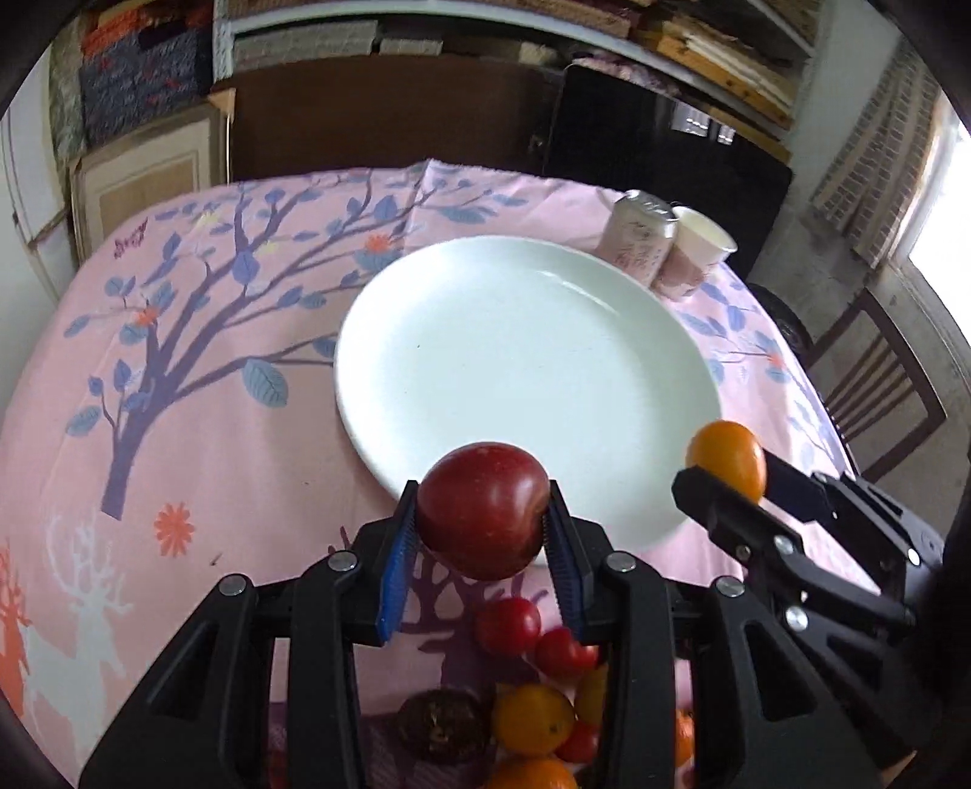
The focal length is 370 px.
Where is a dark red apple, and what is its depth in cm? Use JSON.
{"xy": [483, 510], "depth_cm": 9.1}
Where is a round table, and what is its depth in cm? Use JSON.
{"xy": [201, 425], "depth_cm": 18.8}
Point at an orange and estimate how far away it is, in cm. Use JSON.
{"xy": [727, 459], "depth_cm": 11.2}
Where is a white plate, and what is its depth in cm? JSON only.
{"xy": [425, 377], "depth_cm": 23.3}
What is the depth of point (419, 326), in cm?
25.2
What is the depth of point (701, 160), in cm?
83.3
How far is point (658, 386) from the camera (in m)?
0.26
